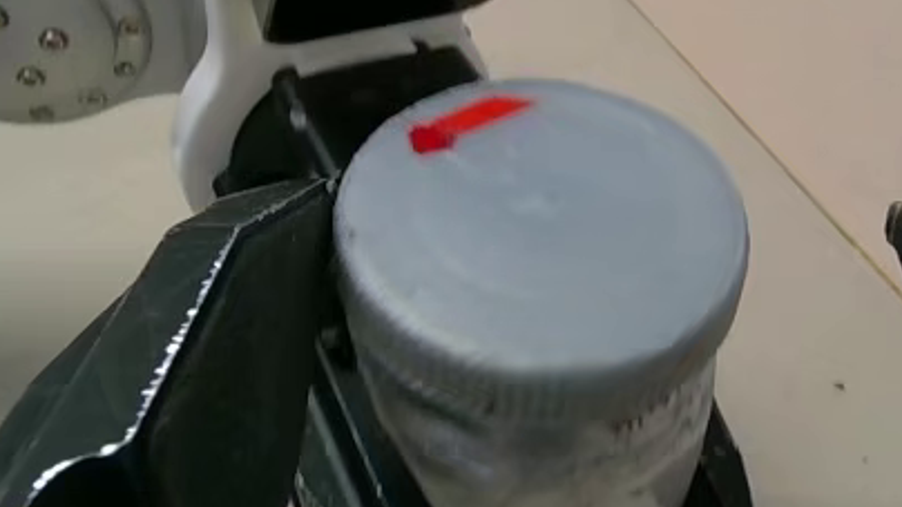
(1) Before the grasp: does the lid fit within a 0.023 metres grip aperture?
[1] No [2] Yes
Solution: [1] No
(2) please estimate depth for the lid
[1] 0.156 metres [2] 0.093 metres [3] 0.055 metres [4] 0.264 metres
Solution: [2] 0.093 metres
